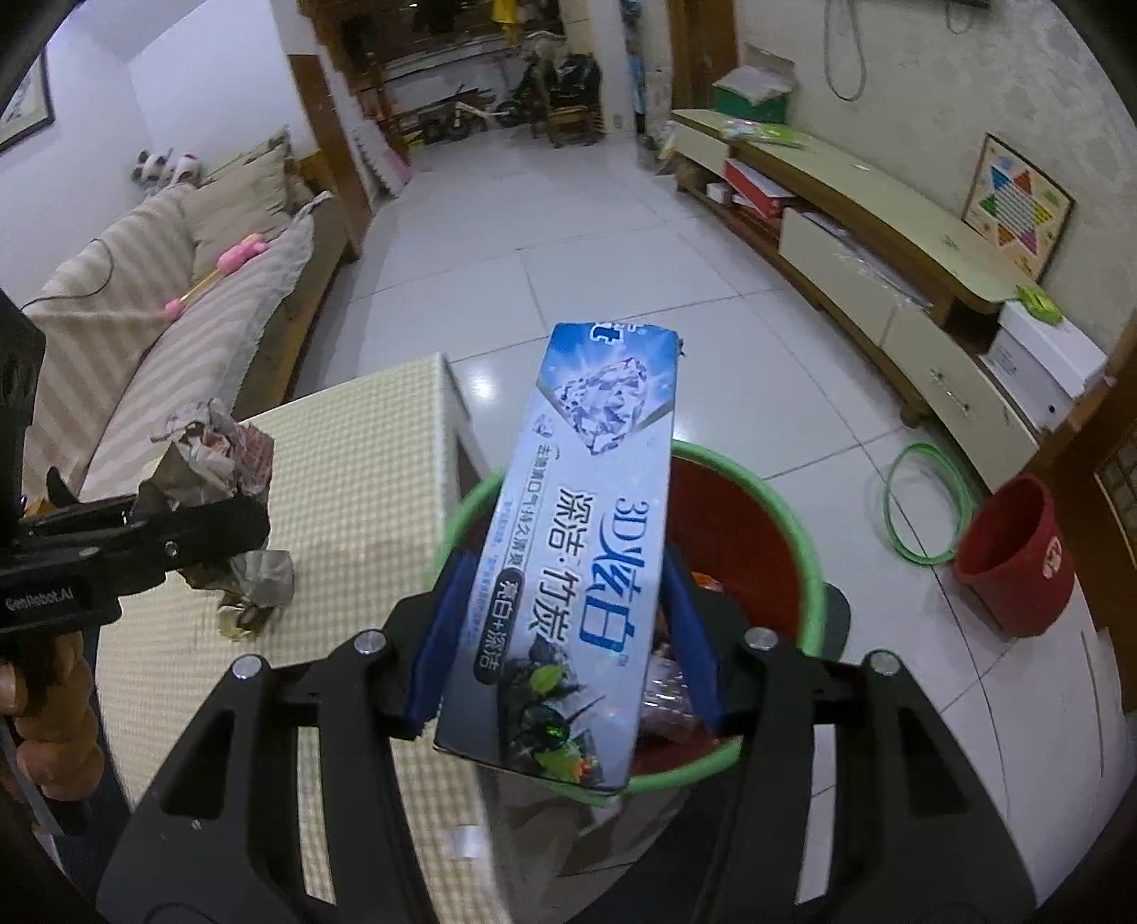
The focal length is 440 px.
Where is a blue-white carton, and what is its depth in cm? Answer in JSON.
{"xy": [542, 694], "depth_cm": 9.0}
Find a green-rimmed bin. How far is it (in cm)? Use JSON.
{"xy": [728, 521], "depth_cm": 30.6}
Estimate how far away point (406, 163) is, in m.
2.808
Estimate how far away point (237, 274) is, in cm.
104.5
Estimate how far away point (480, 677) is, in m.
0.094
